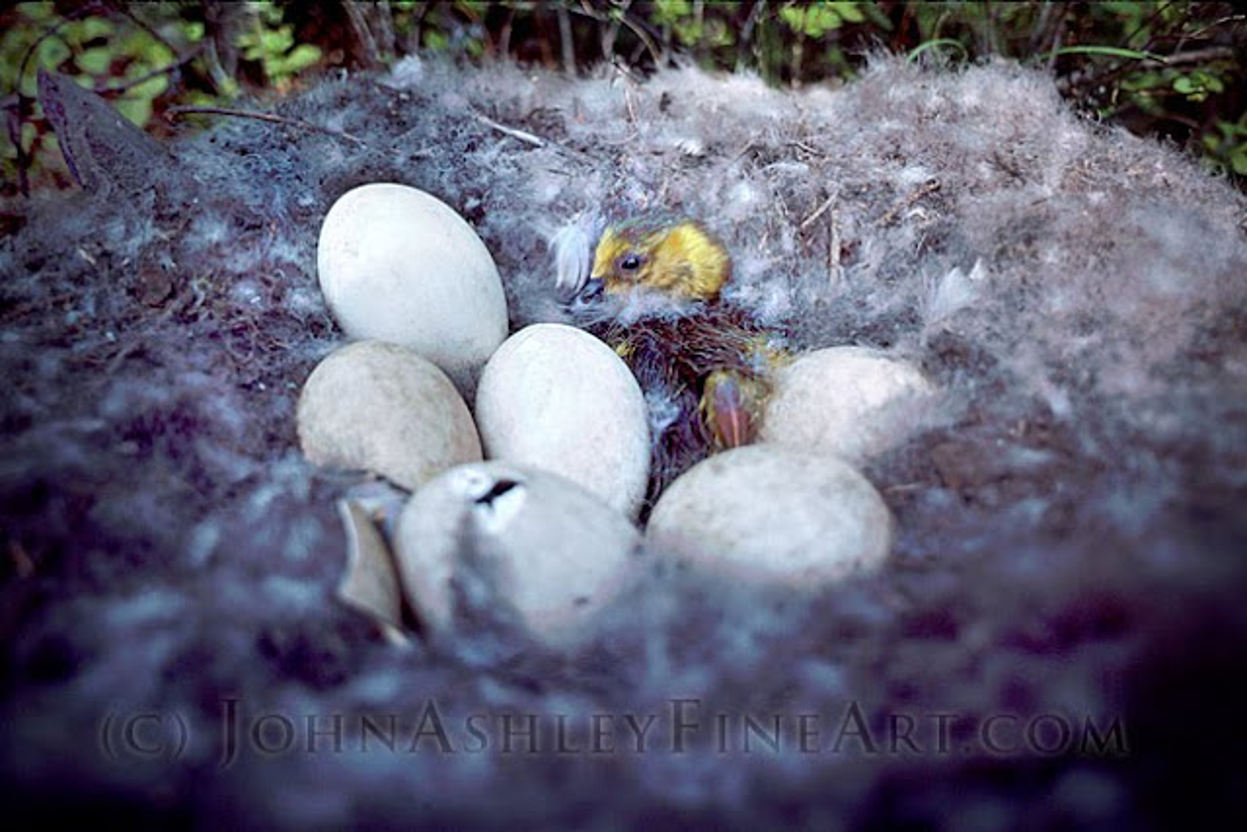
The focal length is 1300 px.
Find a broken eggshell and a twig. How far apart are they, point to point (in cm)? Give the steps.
Broken eggshell: pixel (513, 550), depth ≈ 42.8 cm
Twig: pixel (265, 117), depth ≈ 60.3 cm
Gap in the image plane ≈ 22.3 cm
Depth gap = 60.3 - 42.8 = 17.5 cm
Distance = √(gap in the image plane² + depth gap²) = √(22.3² + 17.5²) = 28.3 cm
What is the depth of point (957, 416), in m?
0.497
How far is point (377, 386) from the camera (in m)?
0.489
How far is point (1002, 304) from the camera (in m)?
0.528
